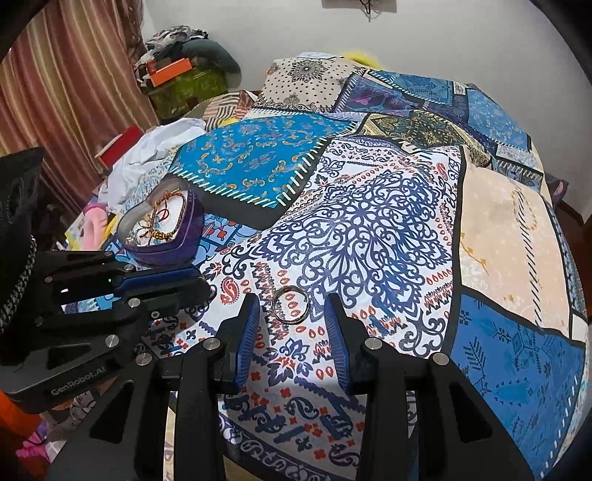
<question>the depth at pixel column 380, row 276? Use millimeters. Return JSON.</question>
<answer>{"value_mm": 123}</answer>
<question>Estimate how far pixel column 380, row 276 lies from pixel column 212, row 156 in the physical scene. Use millimeters. Return JSON.</question>
<answer>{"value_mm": 273}</answer>
<question>Find the depth of pixel column 238, row 403. Use millimeters. Return JSON.</question>
<answer>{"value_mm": 90}</answer>
<question>From the camera's point of view, is pixel column 402, row 227 or pixel column 250, row 75 farther away? Return JSON.</question>
<answer>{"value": "pixel column 250, row 75"}</answer>
<question>What distance separates pixel column 402, row 159 from the camera? Use millimeters. Return JSON.</question>
<answer>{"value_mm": 187}</answer>
<question>So how far is pixel column 238, row 403 from pixel column 402, row 159? Use millimeters. Return JSON.</question>
<answer>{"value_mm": 228}</answer>
<question>Report the depth value at pixel column 100, row 288. Use millimeters. Return JSON.</question>
<answer>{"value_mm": 116}</answer>
<question>distance camera pixel column 212, row 156
Use millimeters. Return JSON.</question>
<answer>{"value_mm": 293}</answer>
